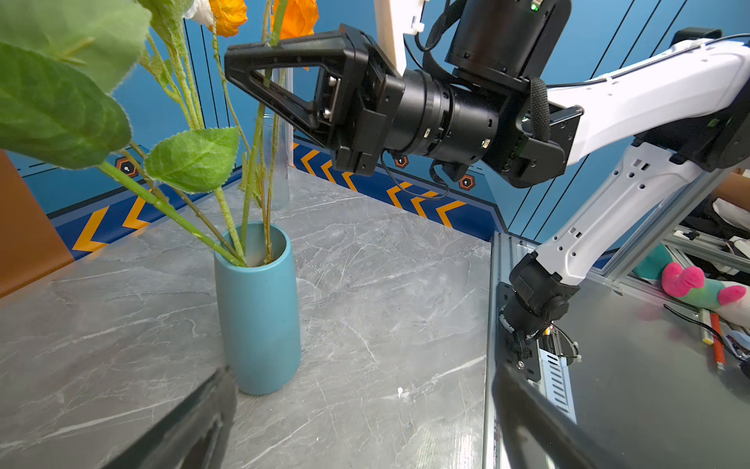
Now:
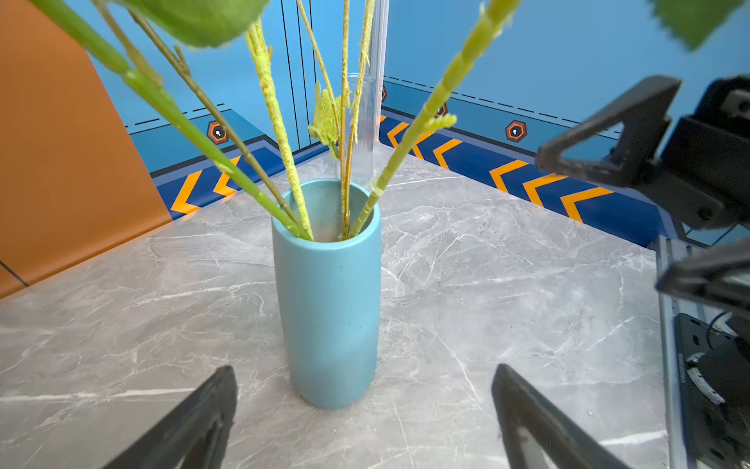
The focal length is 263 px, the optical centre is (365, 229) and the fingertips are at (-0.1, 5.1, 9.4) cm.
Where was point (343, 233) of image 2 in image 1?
[267, 258]
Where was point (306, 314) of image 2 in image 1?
[244, 318]
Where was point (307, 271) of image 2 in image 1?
[244, 290]
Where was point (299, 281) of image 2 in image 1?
[238, 296]
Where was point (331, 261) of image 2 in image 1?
[260, 279]
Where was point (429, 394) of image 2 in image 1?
[342, 367]
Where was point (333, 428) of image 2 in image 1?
[270, 408]
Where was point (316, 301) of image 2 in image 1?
[252, 307]
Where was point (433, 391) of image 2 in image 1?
[345, 364]
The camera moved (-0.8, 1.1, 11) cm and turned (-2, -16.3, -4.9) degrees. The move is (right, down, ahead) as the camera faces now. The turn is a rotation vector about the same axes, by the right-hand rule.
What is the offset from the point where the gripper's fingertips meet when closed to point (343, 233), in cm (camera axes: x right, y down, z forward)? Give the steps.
Same point in image 1: (267, 258)
Lens distortion: small
Without the rotation = (267, 258) rotated by (2, 16.3, 4.9) degrees = (344, 242)
Parallax in y = 242 − 233 = 9 px, too small to triangulate
Depth ≈ 19.8 cm
Right of the camera = (x − centre x) × depth / focal length = (343 − 365) × 19.8 / 263 = -1.7 cm
Down from the camera = (y − centre y) × depth / focal length = (233 − 229) × 19.8 / 263 = 0.3 cm
Offset = (right, down, depth) − fingertips = (-1.7, 0.3, 19.8) − (-0.1, 5.1, 9.4) = (-1.6, -4.8, 10.4) cm
If I closed now, would that point be between the fingertips? no
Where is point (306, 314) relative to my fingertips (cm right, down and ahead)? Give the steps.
Same point in image 1: (244, 318)
Lens distortion: small, but non-square pixels can throw off triangulation
Depth ≈ 18.2 cm
Right of the camera ≈ -4.1 cm
Down from the camera ≈ 5.5 cm
Offset = (right, down, depth) − fingertips = (-4.1, 5.5, 18.2) − (-0.1, 5.1, 9.4) = (-4.0, 0.4, 8.8) cm
If I closed now, would that point be between the fingertips? no
